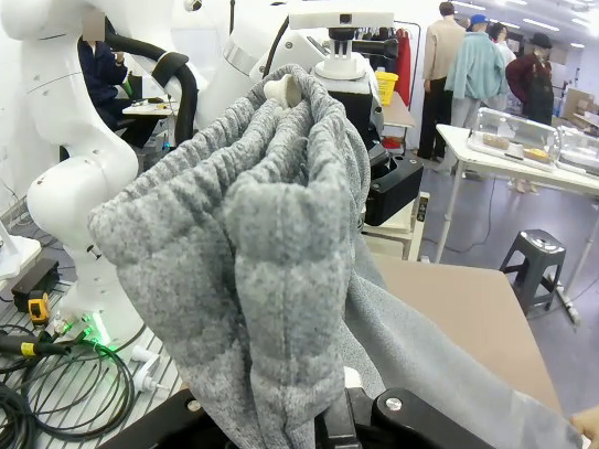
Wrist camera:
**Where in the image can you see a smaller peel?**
This photo doesn't show any smaller peel.

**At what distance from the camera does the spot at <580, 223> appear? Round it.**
That's 3.1 m.

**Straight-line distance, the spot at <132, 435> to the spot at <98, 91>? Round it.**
Roughly 3.0 m.

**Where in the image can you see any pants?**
<264, 289>

